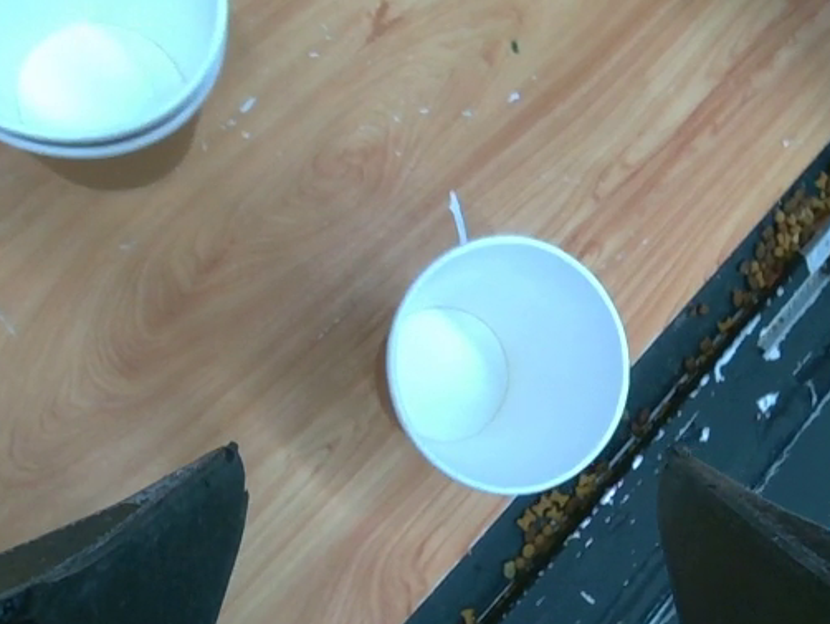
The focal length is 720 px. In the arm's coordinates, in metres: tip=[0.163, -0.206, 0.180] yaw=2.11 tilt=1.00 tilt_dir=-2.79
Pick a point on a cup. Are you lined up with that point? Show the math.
Cup: pixel (66, 60)
Going straight down, the gripper lands at: (338, 445)
Error right in the picture ≈ -0.111 m
Error up in the picture ≈ 0.146 m
Picture right, in the arm's axes = (cos(yaw), sin(yaw)) = (cos(2.11), sin(2.11)) = (-0.513, 0.858)
Picture up, in the arm's axes = (-sin(yaw), cos(yaw)) = (-0.858, -0.513)
Move = error right × picture right + error up × picture up = -0.111 × (-0.513, 0.858) + 0.146 × (-0.858, -0.513) = (-0.068, -0.170) m
New position = tip + move = (0.163, -0.206) + (-0.068, -0.170) = (0.095, -0.376) m
Length of the move = √((-0.068)² + (-0.170)²) = 0.183 m
Lined up (within 0.02 m)? 0.183 ≥ 0.02, so no
